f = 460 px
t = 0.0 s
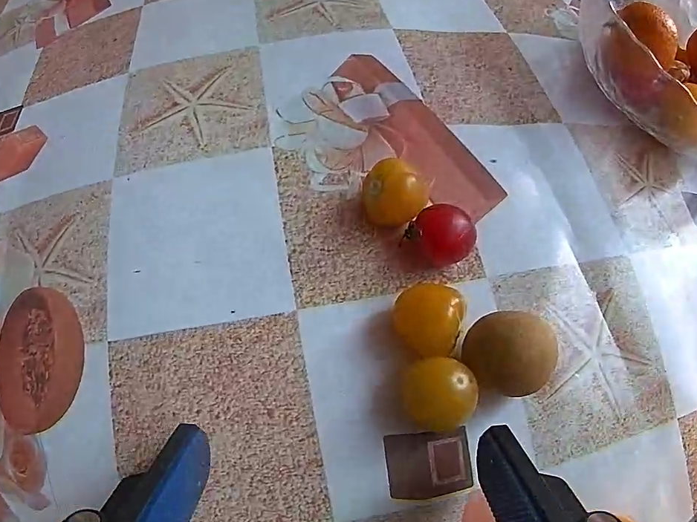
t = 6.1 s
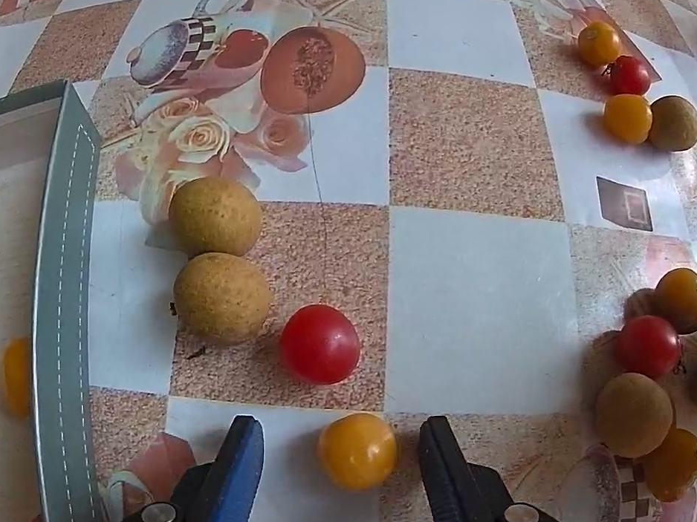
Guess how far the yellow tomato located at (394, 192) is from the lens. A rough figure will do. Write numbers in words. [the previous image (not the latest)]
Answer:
Fourteen centimetres.
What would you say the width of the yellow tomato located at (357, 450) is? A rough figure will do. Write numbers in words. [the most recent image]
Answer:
Two centimetres.
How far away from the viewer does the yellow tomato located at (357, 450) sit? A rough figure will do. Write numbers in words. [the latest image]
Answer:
Eleven centimetres.
